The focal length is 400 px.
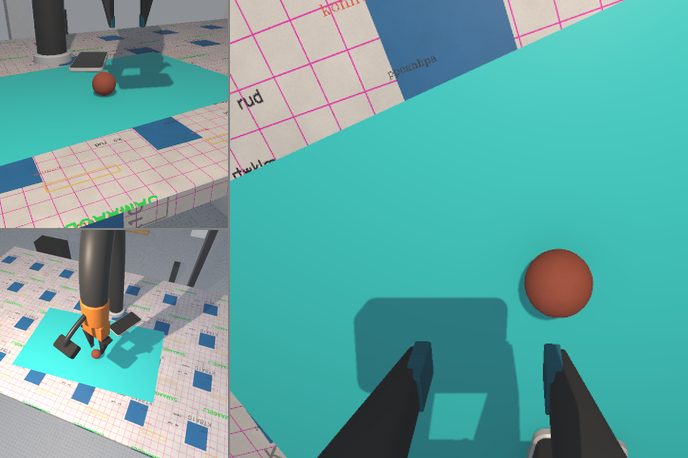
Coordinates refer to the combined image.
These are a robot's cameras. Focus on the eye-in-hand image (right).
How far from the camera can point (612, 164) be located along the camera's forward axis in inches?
8.66

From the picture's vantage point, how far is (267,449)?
0.338 m

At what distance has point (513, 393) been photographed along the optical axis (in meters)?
0.290

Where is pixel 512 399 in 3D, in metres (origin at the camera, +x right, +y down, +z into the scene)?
(0.040, 0.124, 0.292)

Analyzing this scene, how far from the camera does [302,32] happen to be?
21.8cm

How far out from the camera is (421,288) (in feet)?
0.873

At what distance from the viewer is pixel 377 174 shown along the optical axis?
0.790 ft

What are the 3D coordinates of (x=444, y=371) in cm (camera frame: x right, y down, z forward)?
(-0.9, 10.0, 28.9)

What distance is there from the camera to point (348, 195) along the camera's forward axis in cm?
24.8

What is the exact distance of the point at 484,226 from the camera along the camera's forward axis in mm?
244

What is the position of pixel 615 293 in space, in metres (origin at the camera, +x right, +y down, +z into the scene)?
(0.102, 0.042, 0.250)

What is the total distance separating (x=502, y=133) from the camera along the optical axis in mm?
222
